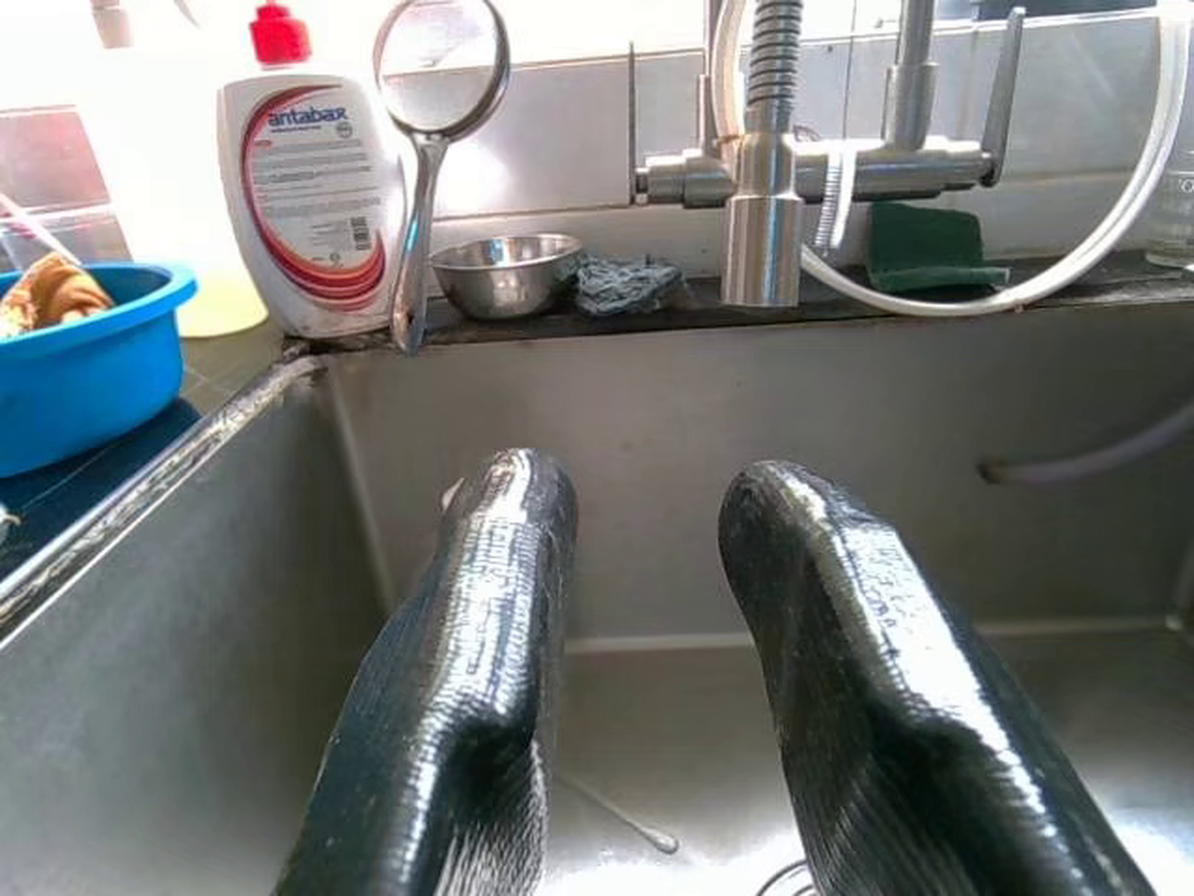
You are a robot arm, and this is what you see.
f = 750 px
(1) If the gripper always grabs whichever remaining object is closest to the camera, would it grab the faucet at (765, 176) later than the thin metal handle at (407, 307)?
Solution: No.
(2) If the faucet at (765, 176) shifted slightly right in the frame, would the horizontal distance between the faucet at (765, 176) and the thin metal handle at (407, 307) shrink?
Solution: No.
(3) With image x growing to the right, if the target is the faucet at (765, 176) and the gripper is at the bottle at (308, 167), is the error (target x minus gripper x) negative or positive?
Solution: Positive.
(4) Does the faucet at (765, 176) fail to be farther from the lens than the bottle at (308, 167)?
Solution: Yes.
